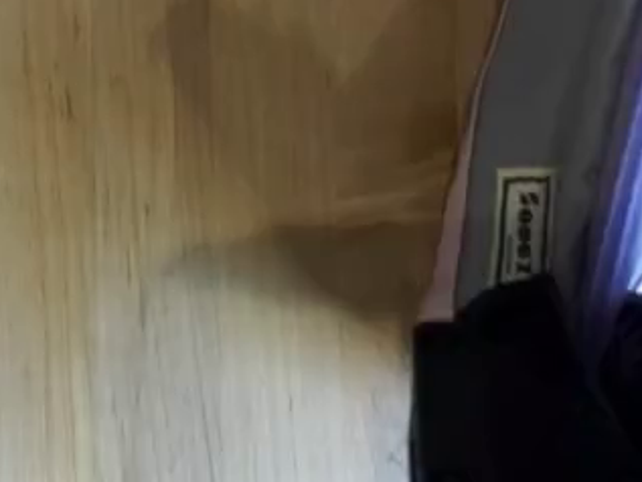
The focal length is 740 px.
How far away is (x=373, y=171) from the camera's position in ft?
0.89

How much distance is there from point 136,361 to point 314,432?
0.07 metres

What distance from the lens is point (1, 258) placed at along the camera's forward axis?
0.960 ft

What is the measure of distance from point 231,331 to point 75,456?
0.244 ft

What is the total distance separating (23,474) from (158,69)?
159 millimetres

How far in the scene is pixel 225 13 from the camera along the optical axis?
11.15 inches

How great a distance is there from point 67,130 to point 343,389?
143mm

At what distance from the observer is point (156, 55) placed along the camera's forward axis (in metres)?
0.29

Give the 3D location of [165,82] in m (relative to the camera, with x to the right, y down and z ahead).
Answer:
(-0.058, -0.060, 0.286)

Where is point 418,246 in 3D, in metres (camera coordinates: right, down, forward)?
(0.036, 0.002, 0.268)

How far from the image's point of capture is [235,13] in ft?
0.93

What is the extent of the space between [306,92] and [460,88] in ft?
0.19

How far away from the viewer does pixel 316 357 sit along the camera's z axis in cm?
27.2

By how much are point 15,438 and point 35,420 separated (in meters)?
0.01

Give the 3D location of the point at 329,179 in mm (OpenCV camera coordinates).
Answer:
(3, -23, 274)

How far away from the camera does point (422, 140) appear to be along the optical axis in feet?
0.88

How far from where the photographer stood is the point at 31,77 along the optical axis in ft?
0.96

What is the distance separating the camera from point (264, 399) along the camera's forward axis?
0.27 m
